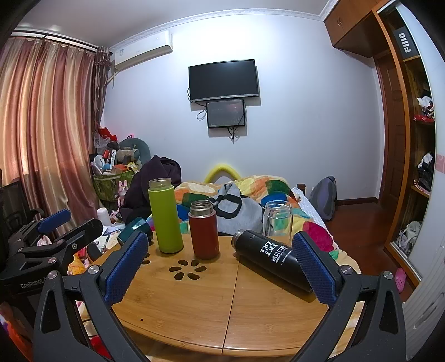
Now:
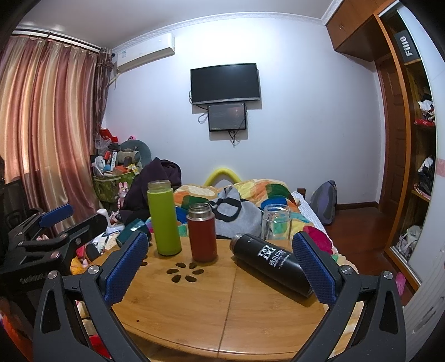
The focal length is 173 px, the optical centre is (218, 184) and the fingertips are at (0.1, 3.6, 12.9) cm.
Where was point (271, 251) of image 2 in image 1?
[273, 247]
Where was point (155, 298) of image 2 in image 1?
[158, 297]
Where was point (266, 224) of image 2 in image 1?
[267, 220]
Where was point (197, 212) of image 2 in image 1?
[198, 209]
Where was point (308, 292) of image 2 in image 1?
[311, 287]
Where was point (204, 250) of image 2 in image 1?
[206, 247]
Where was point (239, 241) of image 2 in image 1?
[241, 238]
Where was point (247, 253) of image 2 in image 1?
[249, 249]
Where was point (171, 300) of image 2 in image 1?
[174, 298]
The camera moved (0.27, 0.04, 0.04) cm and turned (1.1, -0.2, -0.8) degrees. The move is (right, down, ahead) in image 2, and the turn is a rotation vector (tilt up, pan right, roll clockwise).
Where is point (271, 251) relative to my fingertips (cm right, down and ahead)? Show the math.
Match in image 1: (273, 247)
Lens distortion: small
Corrected for the turn = (273, 247) rotated by (-1.1, 0.2, 0.8) degrees = (273, 252)
Shift in x = 273 - 271 = 2 px, too small to triangulate
Depth: about 29.4 cm
Right of the camera: about 9.9 cm
Down from the camera: about 12.3 cm
From the fingertips = (right, down, depth) - fingertips = (9.9, 12.3, 29.4) - (0.1, 3.6, 12.9) = (9.8, 8.7, 16.5) cm
Would the fingertips close on that exact spot? no
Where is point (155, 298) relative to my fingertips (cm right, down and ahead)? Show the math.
Match in image 1: (158, 297)
Lens distortion: too large to triangulate
Depth: about 24.7 cm
Right of the camera: about -11.4 cm
Down from the camera: about 20.6 cm
From the fingertips = (right, down, depth) - fingertips = (-11.4, 20.6, 24.7) - (0.1, 3.6, 12.9) = (-11.5, 17.0, 11.8) cm
Would the fingertips close on that exact spot? no
